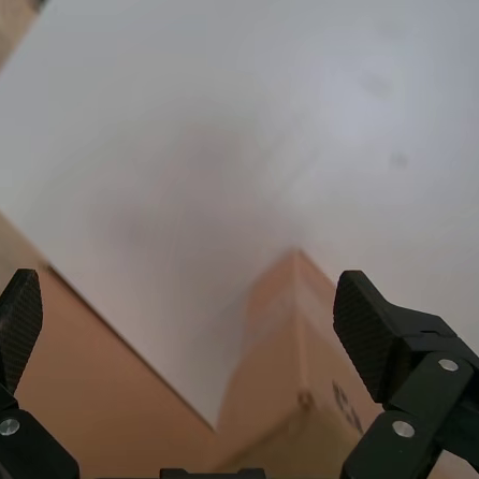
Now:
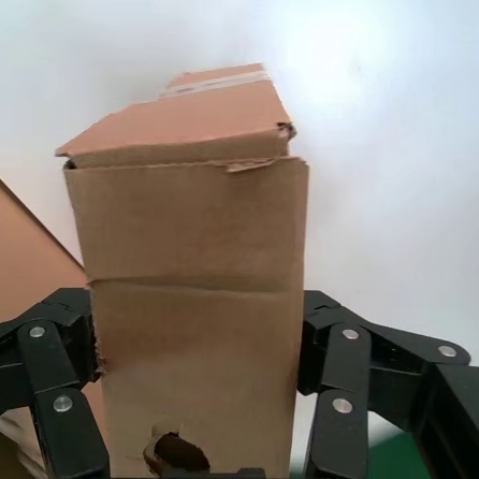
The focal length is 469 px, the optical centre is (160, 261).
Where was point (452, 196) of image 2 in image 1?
out of view
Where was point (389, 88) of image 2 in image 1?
[425, 151]
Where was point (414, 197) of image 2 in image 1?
[466, 255]
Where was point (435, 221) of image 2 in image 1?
out of view
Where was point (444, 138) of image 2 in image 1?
out of view
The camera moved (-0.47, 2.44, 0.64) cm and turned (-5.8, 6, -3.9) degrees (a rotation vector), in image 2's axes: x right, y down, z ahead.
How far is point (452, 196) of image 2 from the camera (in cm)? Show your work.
Match in image 1: out of view, so can't triangulate
Depth ≈ 36.9 cm
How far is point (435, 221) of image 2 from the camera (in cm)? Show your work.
Match in image 1: out of view, so can't triangulate
Depth ≈ 38.0 cm
